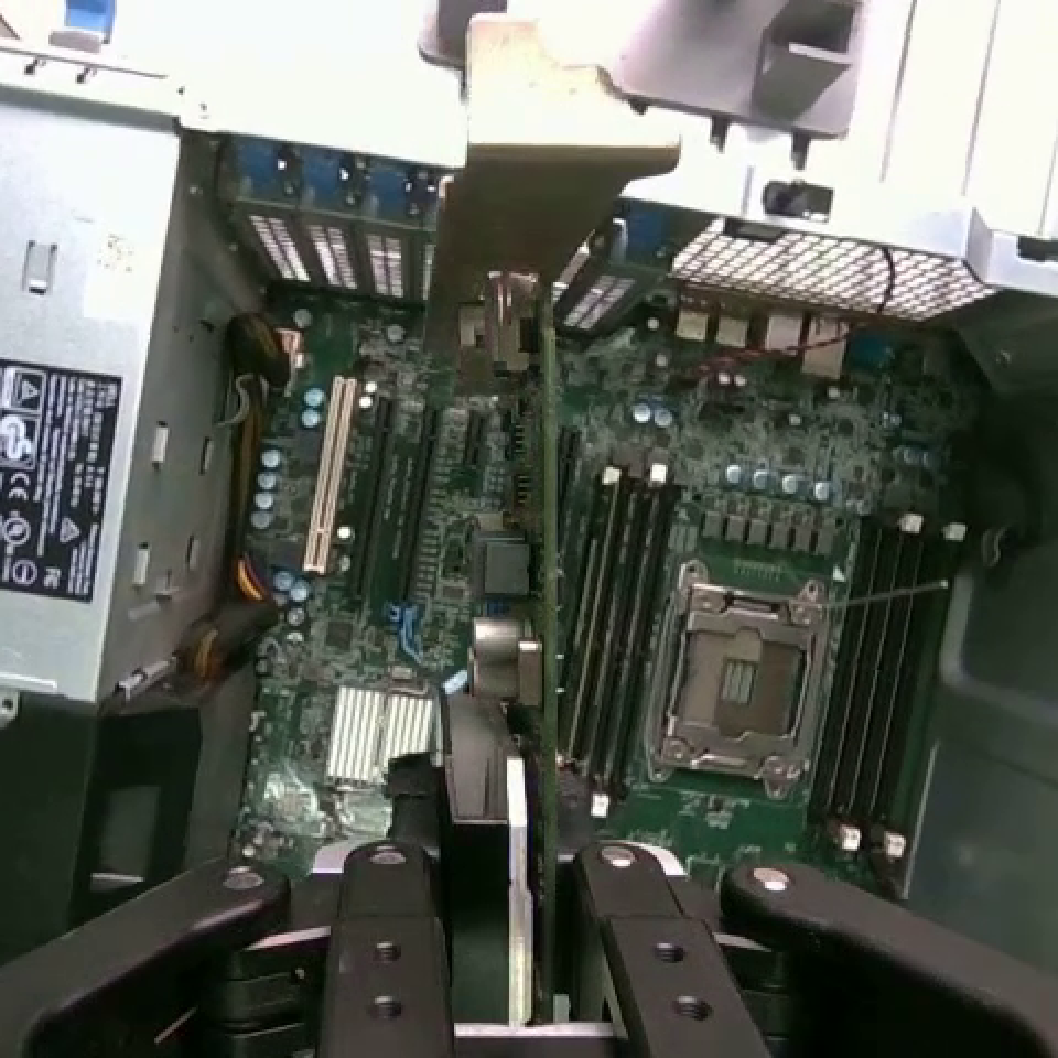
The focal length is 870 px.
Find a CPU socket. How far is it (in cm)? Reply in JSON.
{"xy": [741, 655], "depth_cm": 39.2}
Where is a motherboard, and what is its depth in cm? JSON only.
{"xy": [761, 530], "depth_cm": 38.9}
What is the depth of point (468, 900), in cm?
11.5
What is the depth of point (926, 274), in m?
0.297
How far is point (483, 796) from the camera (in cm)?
12.2
